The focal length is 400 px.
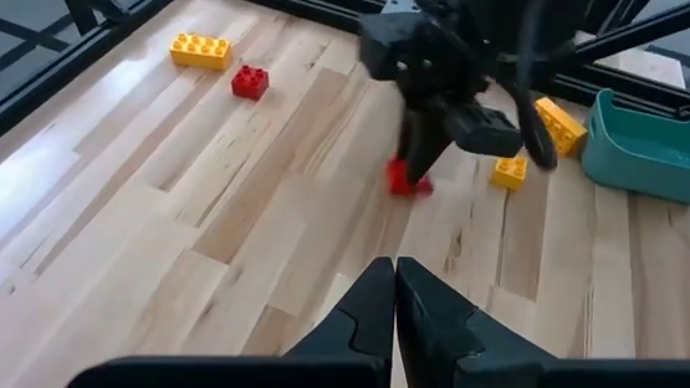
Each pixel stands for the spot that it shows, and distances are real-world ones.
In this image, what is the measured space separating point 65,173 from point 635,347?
0.543m

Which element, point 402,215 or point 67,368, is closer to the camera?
point 67,368

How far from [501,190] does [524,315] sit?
136mm

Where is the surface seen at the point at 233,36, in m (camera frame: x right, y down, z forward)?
(-0.147, -0.206, 0.540)

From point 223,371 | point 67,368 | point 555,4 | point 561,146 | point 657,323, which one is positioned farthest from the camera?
point 561,146

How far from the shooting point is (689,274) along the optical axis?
380mm

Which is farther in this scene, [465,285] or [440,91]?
[465,285]

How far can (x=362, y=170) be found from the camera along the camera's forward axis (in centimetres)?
42.4

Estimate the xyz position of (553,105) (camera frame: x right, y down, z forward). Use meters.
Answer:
(0.248, -0.106, 0.471)

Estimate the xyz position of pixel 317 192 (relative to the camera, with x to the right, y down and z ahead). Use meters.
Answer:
(-0.027, -0.002, 0.403)

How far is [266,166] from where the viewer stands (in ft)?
1.367

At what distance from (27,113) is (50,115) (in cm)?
2.2

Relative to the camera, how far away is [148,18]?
0.544m

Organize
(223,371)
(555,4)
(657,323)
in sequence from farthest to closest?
(657,323) → (555,4) → (223,371)

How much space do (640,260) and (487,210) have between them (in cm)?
15.8

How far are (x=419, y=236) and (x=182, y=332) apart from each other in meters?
0.220

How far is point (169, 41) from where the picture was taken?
20.56 inches

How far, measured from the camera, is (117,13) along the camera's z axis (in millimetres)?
504

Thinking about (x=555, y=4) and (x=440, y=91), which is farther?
(x=440, y=91)

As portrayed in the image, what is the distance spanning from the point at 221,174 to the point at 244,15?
0.283 m

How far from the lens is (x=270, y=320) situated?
324 millimetres

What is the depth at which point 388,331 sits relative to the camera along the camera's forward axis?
6.6 centimetres

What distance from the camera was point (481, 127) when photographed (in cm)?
27.5
